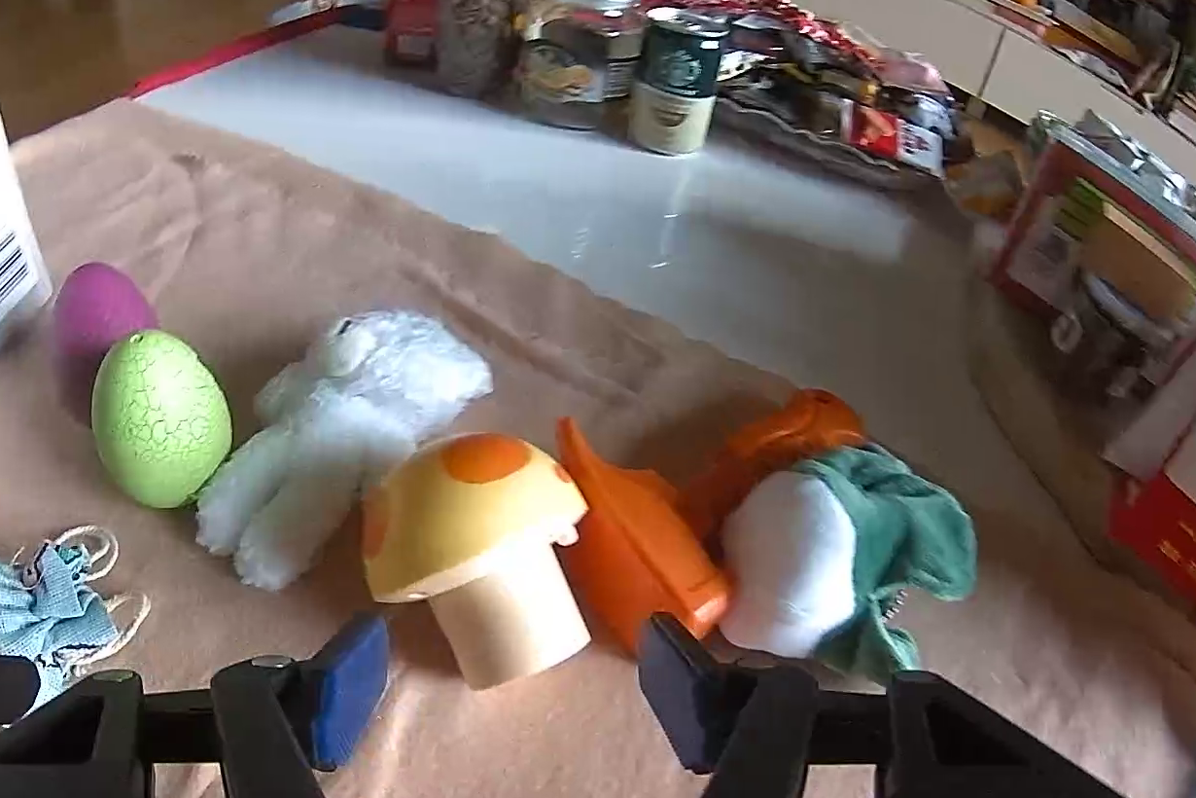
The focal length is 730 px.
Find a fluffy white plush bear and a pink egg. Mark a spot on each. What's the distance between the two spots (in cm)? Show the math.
Fluffy white plush bear: pixel (381, 380), depth ≈ 24.1 cm
Pink egg: pixel (100, 306), depth ≈ 23.7 cm
Difference across the image ≈ 11.5 cm
Depth difference = 24.1 − 23.7 = 0.4 cm
Distance = √(difference across the image² + depth difference²) = √(11.5² + 0.4²) = 11.5 cm
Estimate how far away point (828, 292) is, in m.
0.375
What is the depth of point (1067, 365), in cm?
28.4
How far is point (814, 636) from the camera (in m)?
0.199
